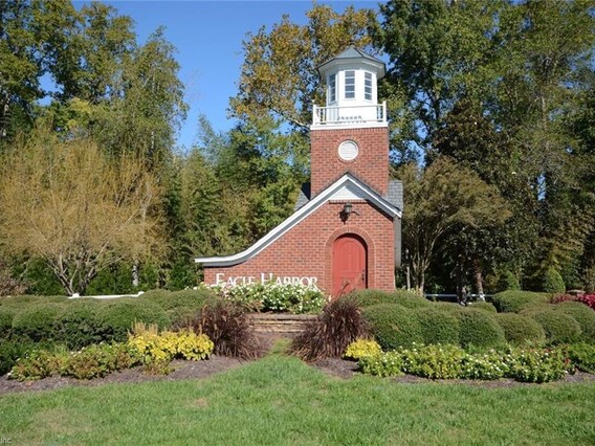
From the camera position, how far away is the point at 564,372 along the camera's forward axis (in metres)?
7.45

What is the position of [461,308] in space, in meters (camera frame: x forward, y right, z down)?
(9.43, 3.08, 1.60)

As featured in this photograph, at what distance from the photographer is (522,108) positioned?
92.9 feet

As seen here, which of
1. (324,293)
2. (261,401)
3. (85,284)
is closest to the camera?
(261,401)

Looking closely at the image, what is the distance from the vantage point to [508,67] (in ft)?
89.0

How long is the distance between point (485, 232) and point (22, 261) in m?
19.5

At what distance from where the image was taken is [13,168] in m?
21.9

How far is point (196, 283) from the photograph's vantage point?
73.6ft

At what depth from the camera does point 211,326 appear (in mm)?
8935

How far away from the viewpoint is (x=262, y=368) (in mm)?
7849

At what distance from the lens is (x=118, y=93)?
29887 millimetres

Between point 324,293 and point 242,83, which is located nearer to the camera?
point 324,293

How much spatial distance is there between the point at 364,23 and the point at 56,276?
2171 cm

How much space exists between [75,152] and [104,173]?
174 centimetres

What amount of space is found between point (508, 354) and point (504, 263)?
15.6 metres

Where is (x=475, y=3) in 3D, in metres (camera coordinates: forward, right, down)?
(28.50, 10.08, -12.46)

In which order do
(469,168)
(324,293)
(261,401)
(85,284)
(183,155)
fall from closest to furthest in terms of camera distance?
(261,401) < (324,293) < (85,284) < (469,168) < (183,155)

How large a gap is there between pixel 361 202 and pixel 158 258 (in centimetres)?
1185

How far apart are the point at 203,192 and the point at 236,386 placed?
1868 centimetres

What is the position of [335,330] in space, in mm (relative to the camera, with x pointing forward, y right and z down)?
(8766, 664, 1861)

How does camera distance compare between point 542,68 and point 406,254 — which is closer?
point 406,254

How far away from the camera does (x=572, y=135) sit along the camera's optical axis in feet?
88.9

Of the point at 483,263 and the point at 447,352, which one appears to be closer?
the point at 447,352
